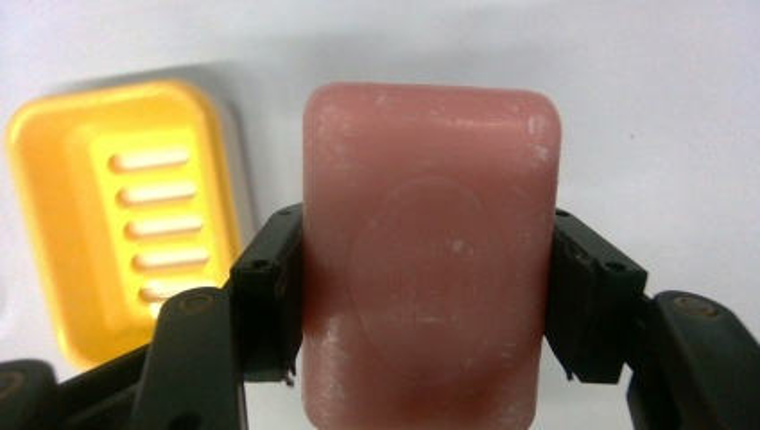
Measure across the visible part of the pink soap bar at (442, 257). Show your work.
True size ≈ 4.9 cm
Edges: (306, 255), (550, 259)
Size in the image = √((550 - 306)² + (259 - 255)²) = 244 px
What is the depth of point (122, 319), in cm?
20.1
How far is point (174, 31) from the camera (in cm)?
19.2
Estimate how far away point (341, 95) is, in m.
0.070
